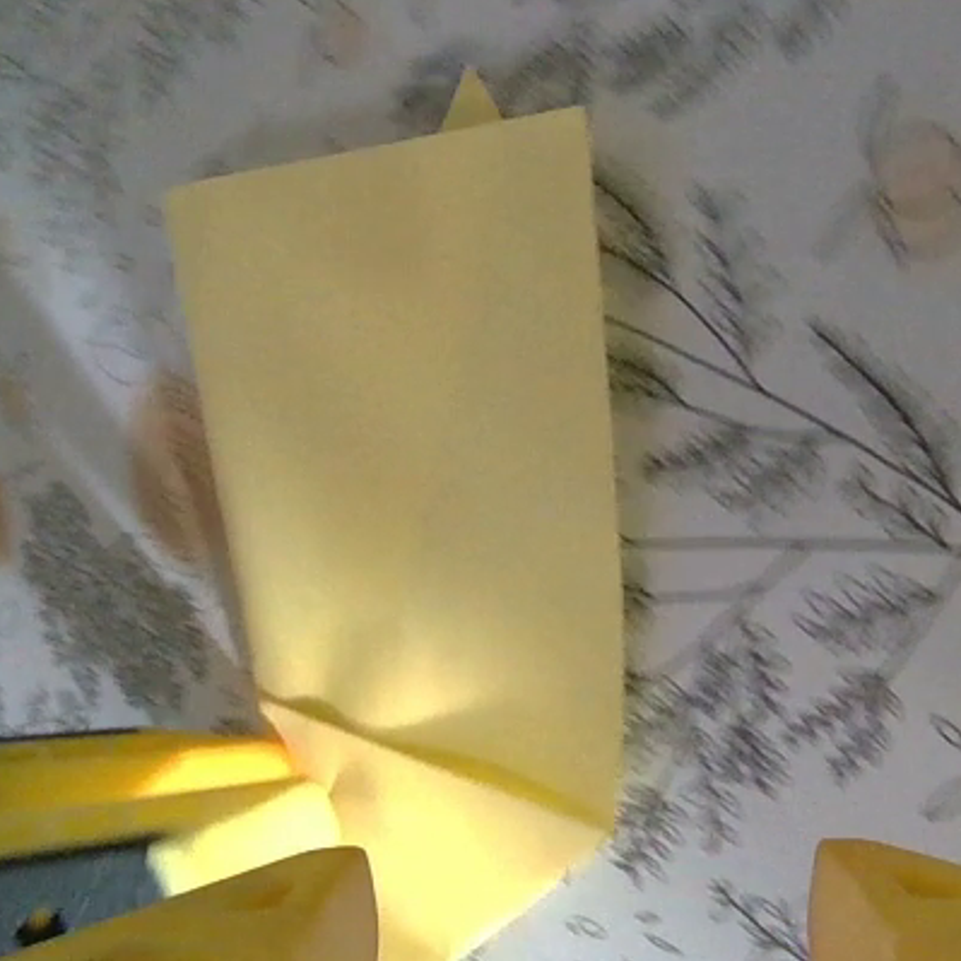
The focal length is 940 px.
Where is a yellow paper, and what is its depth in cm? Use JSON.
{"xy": [396, 302], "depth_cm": 14.7}
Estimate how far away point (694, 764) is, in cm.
13.6
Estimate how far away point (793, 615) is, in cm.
12.3
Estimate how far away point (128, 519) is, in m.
0.220
